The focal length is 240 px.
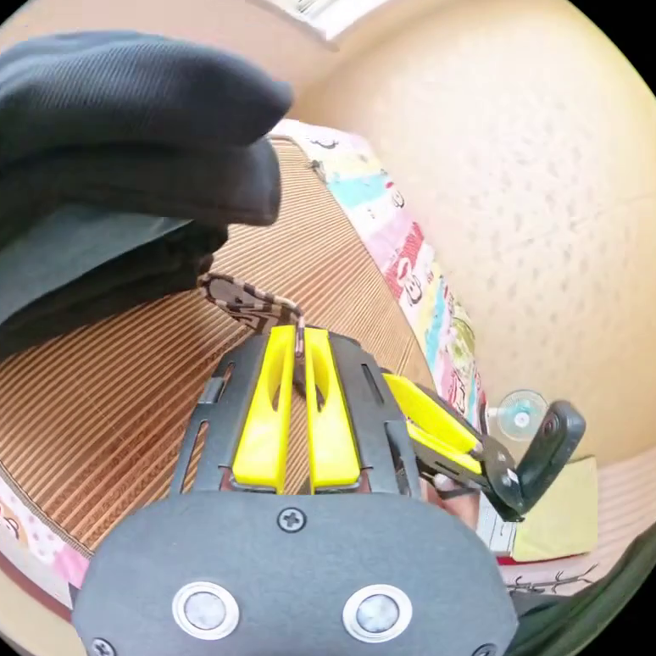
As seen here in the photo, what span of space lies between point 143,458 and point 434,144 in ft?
5.404

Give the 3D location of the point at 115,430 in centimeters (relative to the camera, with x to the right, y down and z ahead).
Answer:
(-23.1, 11.3, 18.0)

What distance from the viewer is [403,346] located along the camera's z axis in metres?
0.717

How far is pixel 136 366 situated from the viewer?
219 millimetres

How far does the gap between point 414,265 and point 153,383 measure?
3.424 ft

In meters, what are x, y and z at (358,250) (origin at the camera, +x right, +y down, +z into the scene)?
(0.089, -0.223, 0.668)

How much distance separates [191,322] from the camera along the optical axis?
0.283m

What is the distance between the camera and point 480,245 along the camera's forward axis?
1.209 m

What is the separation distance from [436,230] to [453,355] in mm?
732

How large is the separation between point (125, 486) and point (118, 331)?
0.181 m

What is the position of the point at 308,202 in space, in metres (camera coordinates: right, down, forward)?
(-0.044, -0.319, 0.561)

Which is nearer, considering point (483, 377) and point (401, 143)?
point (401, 143)

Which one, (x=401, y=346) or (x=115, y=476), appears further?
(x=401, y=346)

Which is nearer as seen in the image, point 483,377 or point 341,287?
point 341,287

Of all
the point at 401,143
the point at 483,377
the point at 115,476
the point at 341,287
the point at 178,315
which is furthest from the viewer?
the point at 483,377

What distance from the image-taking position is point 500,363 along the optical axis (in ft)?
4.950

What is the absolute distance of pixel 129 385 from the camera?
20.6 centimetres

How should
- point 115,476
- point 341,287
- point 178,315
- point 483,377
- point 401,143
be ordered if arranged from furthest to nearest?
point 483,377 → point 401,143 → point 341,287 → point 178,315 → point 115,476

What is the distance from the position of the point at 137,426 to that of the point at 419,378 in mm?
760

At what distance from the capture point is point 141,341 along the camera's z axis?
22.9cm

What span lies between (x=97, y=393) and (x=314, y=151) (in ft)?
2.842

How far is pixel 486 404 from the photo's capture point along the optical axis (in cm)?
153.0

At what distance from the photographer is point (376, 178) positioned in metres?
1.032
